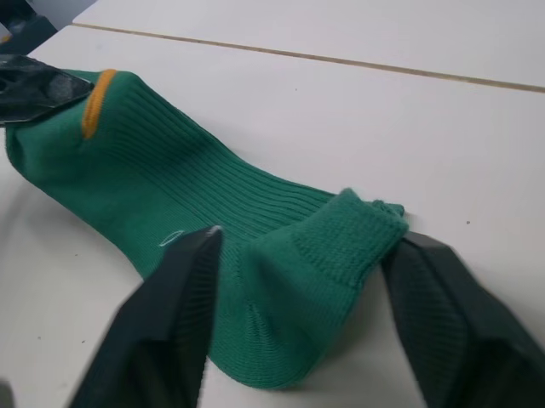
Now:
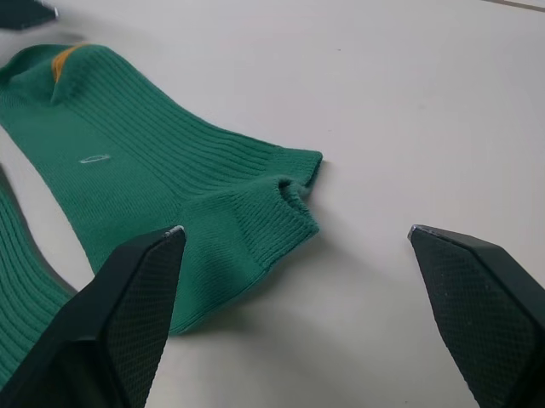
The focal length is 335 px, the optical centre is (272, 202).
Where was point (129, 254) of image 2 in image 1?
on the gripper
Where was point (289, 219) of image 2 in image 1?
moved
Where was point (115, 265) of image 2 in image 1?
on the gripper
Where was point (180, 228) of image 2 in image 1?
on the gripper
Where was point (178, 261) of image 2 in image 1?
on the gripper
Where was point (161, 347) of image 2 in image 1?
on the gripper
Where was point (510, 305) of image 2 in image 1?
on the gripper
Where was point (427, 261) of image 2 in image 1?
on the gripper
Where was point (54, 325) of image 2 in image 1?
on the gripper
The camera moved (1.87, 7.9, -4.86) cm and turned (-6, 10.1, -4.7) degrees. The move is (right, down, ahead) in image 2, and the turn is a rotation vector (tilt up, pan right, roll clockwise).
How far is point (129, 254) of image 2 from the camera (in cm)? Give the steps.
Same point in image 1: it moves with the camera, so can't triangulate
Depth by eye ~ 7.1 cm
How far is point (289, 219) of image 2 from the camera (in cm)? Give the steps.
Same point in image 1: it moved, so can't triangulate
Depth by eye ~ 10.4 cm
